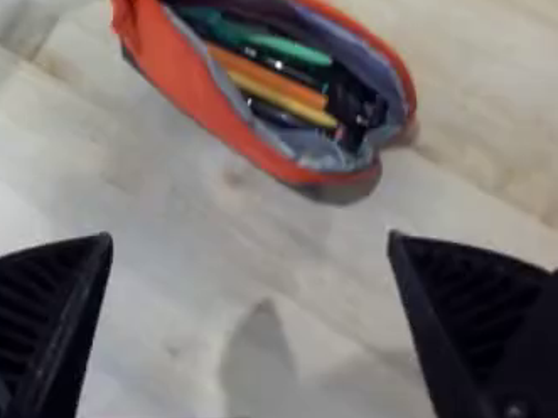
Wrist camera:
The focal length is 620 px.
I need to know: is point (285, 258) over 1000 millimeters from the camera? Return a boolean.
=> False
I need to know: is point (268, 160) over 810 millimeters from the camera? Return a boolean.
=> False
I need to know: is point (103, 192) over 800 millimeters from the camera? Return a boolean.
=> False
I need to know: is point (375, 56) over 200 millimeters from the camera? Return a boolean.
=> True
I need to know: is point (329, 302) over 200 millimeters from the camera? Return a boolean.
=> True
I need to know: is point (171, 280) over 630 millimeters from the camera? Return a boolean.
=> False
